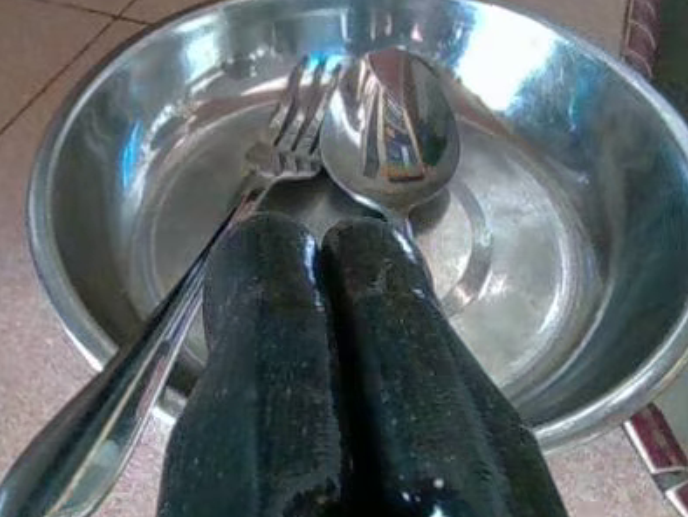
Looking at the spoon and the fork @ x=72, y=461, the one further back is the spoon.
